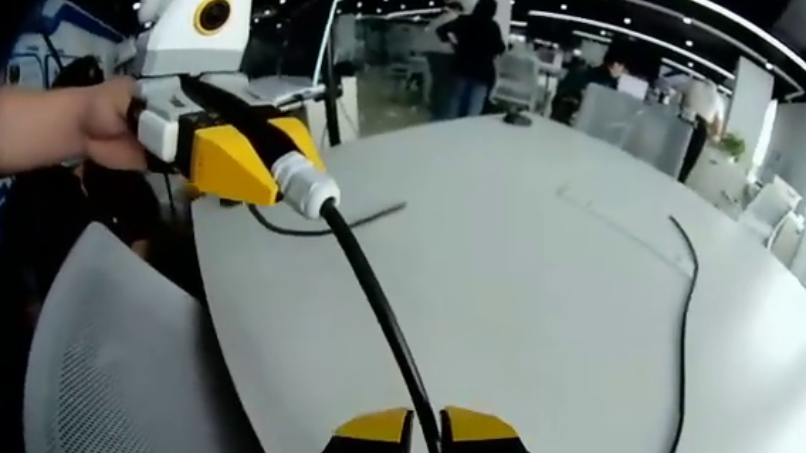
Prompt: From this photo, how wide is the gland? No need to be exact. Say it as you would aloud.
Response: two centimetres

